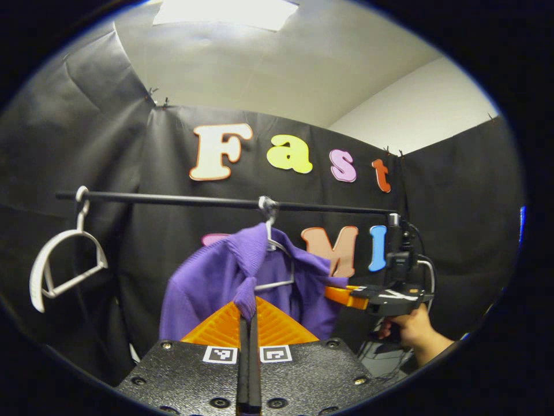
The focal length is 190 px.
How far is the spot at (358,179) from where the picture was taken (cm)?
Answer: 96.5 centimeters
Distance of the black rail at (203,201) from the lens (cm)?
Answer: 29.7 centimeters
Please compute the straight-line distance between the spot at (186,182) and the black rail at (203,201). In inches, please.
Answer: 17.2 inches
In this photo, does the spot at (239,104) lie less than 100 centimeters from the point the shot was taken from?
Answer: no
